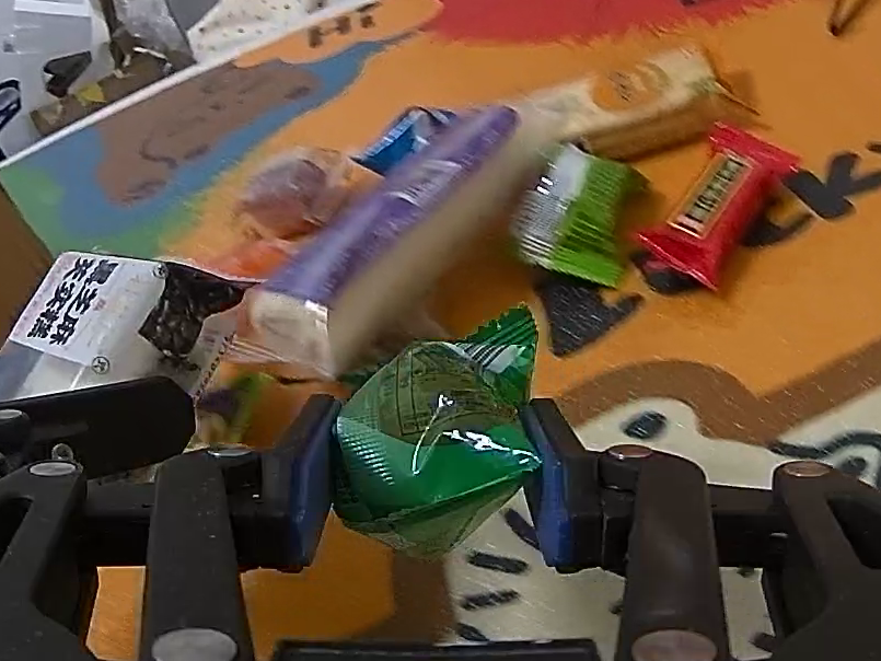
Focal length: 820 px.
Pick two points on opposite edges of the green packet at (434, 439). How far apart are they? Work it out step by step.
True span ≈ 3.7 cm
Edge pixels: (434, 341), (436, 555)
Span in pixels = √((436 − 434)² + (555 − 341)²) = 214 px
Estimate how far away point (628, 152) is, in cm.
32.0
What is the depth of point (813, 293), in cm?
23.8
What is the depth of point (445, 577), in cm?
20.8
